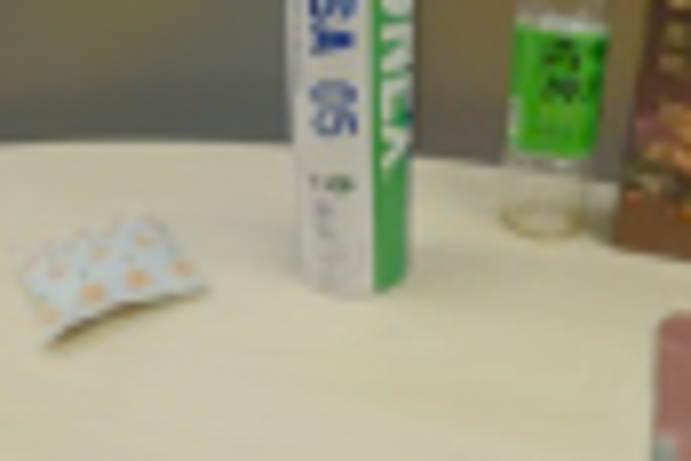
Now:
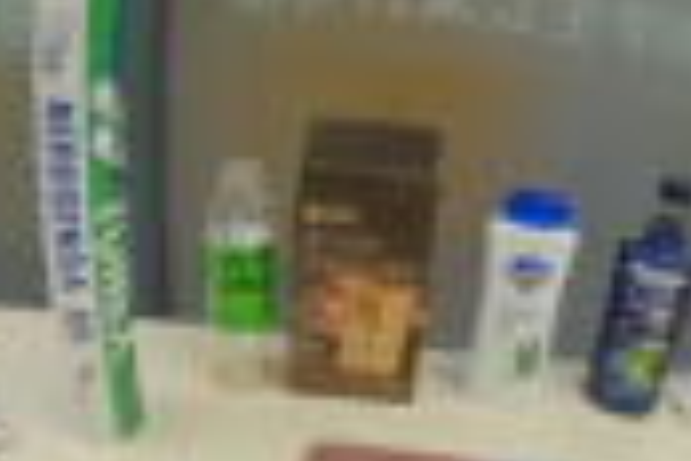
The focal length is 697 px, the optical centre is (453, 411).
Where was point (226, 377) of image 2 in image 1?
[520, 223]
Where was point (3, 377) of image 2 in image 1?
[194, 214]
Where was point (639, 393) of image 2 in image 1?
out of view
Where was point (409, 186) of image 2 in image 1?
out of view
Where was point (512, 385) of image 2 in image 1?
out of view
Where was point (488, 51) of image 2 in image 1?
out of view
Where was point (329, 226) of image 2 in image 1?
out of view
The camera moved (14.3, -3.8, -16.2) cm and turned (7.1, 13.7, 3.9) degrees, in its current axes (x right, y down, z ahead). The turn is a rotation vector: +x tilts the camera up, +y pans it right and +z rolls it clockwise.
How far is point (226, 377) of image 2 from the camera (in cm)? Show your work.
In image 1: (520, 223)
Lens distortion: too large to triangulate
Depth by eye ≈ 62.7 cm
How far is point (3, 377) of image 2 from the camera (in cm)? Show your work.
In image 1: (194, 214)
Lens distortion: too large to triangulate
Depth by eye ≈ 59.8 cm
